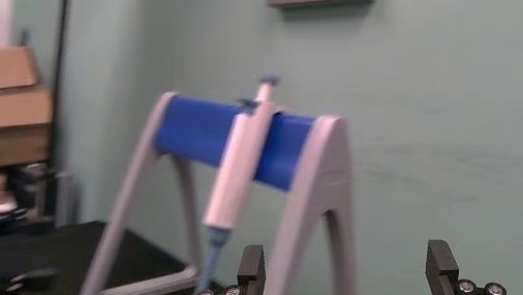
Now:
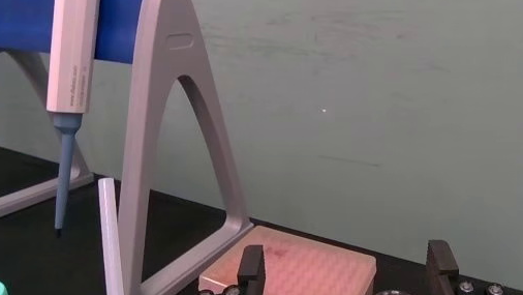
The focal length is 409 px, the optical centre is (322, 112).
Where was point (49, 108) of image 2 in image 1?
[209, 221]
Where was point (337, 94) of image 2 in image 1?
[457, 233]
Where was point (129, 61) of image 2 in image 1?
[284, 188]
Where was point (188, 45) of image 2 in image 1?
[339, 181]
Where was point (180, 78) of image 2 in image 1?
[327, 211]
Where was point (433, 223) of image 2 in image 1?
out of view
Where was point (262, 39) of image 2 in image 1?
[383, 164]
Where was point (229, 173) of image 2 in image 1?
out of view
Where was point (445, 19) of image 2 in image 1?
out of view
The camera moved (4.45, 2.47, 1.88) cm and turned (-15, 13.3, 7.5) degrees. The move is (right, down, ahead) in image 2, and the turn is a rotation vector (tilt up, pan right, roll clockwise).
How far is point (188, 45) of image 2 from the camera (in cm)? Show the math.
In image 1: (339, 181)
Lens distortion: small
Without the rotation = (339, 181) rotated by (15, -13.3, -7.5) degrees = (245, 77)
Disparity in x = 245 - 188 = 57 px
Pixels from centre = 245 - 322 = -77 px
Depth = (focal length × move right - pixels from centre × move ahead) / disparity = (409 × 4.45 - (-77) × 1.88) / 57 = (1820.05 - (-144.76)) / 57 = 1964.81 / 57 = 34.5 cm
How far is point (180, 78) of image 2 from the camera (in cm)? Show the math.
In image 1: (327, 211)
Lens distortion: small
Without the rotation = (327, 211) rotated by (15, -13.3, -7.5) degrees = (237, 108)
Disparity in x = 237 - 180 = 57 px
Pixels from centre = 237 - 322 = -85 px
Depth = (focal length × move right - pixels from centre × move ahead) / disparity = (409 × 4.45 - (-85) × 1.88) / 57 = (1820.05 - (-159.8)) / 57 = 1979.85 / 57 = 34.7 cm
